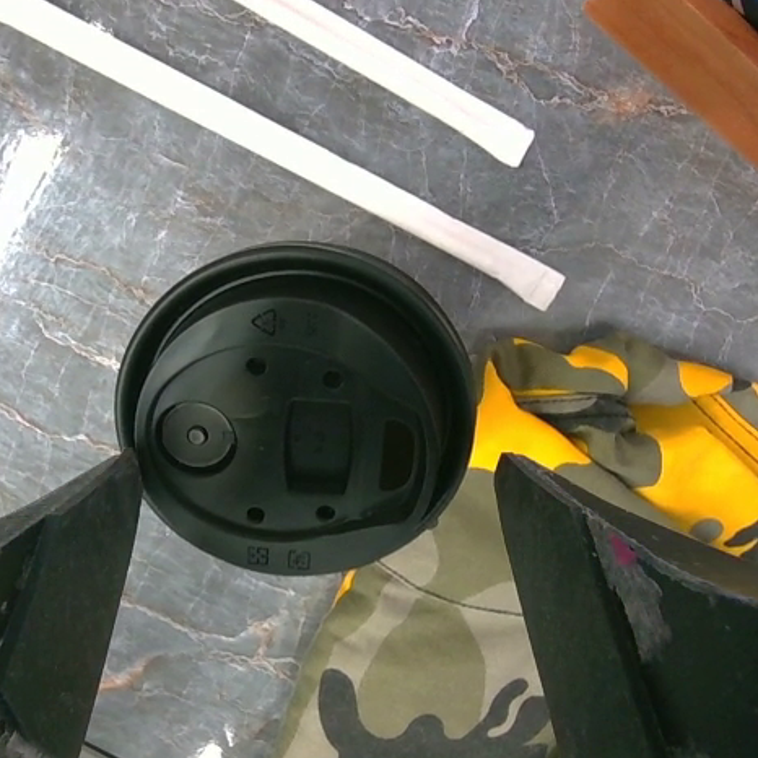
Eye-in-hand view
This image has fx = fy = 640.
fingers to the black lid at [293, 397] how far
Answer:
Roughly 0.7 in.
